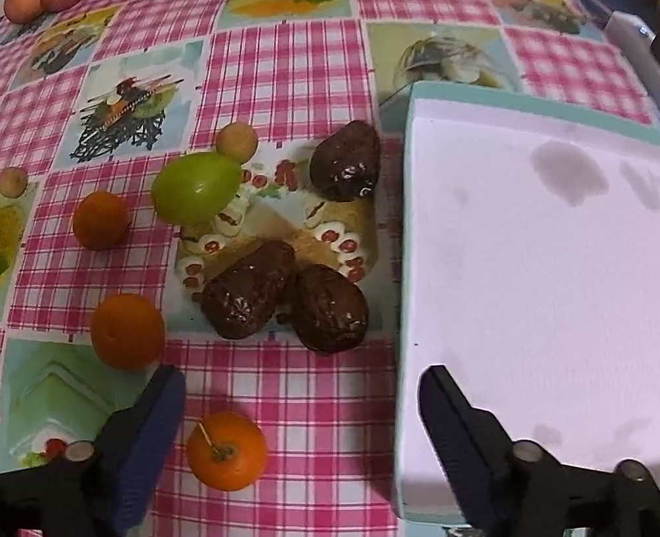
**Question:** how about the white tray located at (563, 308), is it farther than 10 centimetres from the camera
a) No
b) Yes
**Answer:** b) Yes

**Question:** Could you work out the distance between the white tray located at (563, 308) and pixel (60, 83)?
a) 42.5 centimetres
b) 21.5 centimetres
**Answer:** a) 42.5 centimetres

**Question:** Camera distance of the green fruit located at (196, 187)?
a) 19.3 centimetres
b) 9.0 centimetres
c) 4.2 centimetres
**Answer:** a) 19.3 centimetres

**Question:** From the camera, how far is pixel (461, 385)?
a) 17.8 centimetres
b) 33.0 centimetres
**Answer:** a) 17.8 centimetres

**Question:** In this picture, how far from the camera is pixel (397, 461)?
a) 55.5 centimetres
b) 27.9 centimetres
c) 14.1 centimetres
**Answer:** c) 14.1 centimetres

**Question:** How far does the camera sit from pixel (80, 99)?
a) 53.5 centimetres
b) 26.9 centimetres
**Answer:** b) 26.9 centimetres

